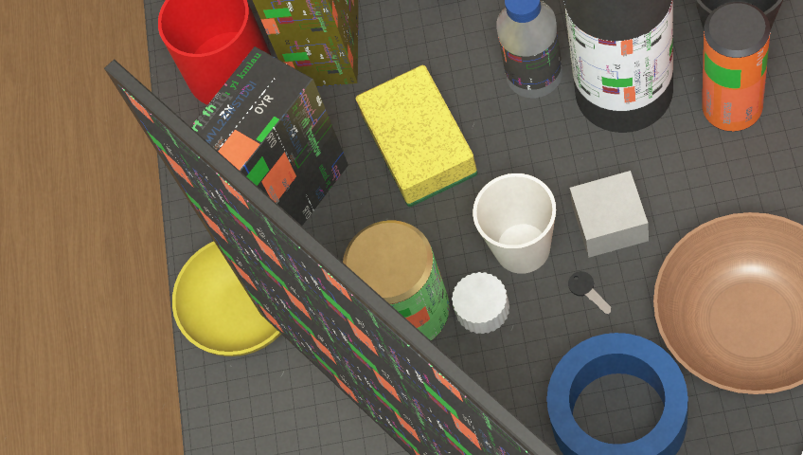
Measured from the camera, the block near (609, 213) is 134 centimetres away.
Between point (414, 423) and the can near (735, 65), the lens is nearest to point (414, 423).
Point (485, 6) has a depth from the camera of 149 centimetres.
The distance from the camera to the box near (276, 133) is 130 centimetres.
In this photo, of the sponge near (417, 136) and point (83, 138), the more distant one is point (83, 138).
